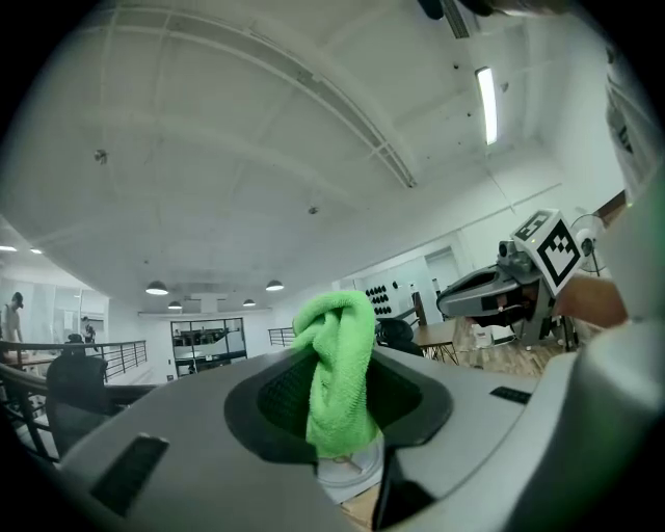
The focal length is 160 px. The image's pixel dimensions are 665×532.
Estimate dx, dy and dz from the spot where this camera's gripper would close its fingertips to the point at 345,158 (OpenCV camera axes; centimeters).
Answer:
(18.4, -201.1, 239.5)

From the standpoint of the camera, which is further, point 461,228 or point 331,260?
point 331,260

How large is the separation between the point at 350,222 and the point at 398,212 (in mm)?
1346

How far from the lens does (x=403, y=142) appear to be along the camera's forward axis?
7.079ft

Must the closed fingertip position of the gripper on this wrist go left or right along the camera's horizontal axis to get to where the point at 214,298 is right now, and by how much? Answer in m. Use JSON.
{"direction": "left", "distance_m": 4.940}

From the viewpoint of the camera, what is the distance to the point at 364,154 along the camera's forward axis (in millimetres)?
2456

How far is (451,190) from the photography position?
8.712 ft

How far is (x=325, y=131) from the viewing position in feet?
6.398

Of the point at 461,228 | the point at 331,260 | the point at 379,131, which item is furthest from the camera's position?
the point at 331,260

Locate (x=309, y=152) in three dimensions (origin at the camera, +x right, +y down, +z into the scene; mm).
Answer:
(-429, -1915, 2267)

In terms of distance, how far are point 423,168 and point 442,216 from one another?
1.140 meters

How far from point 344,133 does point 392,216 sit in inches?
83.63

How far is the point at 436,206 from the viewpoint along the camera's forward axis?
287.2 centimetres

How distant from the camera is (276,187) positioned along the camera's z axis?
9.219 feet

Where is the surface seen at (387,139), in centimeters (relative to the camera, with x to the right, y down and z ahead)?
(80.8, -196.8, 197.5)

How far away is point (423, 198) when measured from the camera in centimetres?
306.2

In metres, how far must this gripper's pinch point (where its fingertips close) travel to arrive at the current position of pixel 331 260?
4.578

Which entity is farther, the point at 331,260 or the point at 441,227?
the point at 331,260

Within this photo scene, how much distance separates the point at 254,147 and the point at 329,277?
12.259 feet

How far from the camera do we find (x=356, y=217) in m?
4.140

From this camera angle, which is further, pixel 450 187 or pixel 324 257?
pixel 324 257

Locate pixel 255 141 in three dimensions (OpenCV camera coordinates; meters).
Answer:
(-1.205, -1.890, 1.851)

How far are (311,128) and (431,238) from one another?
9.779 ft

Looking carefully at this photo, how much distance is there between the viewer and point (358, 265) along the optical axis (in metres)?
4.088

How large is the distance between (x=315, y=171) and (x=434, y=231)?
2667 millimetres

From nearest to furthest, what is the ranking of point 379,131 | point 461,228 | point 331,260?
point 379,131, point 461,228, point 331,260
